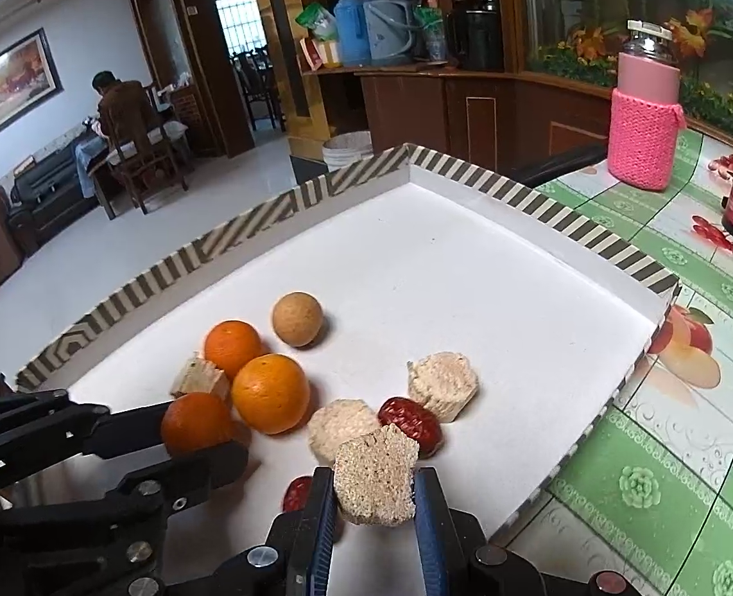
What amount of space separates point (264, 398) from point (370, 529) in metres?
0.067

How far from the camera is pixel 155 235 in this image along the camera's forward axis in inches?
90.46

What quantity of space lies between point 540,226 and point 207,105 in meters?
3.612

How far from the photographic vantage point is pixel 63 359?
0.190 meters

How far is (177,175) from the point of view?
2.885 meters

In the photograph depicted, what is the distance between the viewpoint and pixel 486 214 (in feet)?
0.889

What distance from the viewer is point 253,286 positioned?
0.800 feet

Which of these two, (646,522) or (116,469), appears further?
(116,469)

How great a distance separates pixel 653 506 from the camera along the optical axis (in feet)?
0.385

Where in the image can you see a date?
(410, 421)

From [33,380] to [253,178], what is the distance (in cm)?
275.0

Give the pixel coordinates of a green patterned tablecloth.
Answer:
[717, 501]

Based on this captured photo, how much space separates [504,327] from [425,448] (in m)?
0.086

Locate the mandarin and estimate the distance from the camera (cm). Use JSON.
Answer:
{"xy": [194, 419], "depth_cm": 14.0}

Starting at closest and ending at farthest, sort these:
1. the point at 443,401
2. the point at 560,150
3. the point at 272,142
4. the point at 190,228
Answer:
the point at 443,401
the point at 560,150
the point at 190,228
the point at 272,142

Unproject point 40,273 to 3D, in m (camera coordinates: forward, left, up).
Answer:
(2.515, 2.725, 0.386)

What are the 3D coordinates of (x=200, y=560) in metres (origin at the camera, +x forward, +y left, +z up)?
(0.123, 0.069, -0.102)

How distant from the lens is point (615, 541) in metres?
0.111

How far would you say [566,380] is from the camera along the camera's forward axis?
170 mm

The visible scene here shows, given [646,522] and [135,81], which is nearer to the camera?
[646,522]
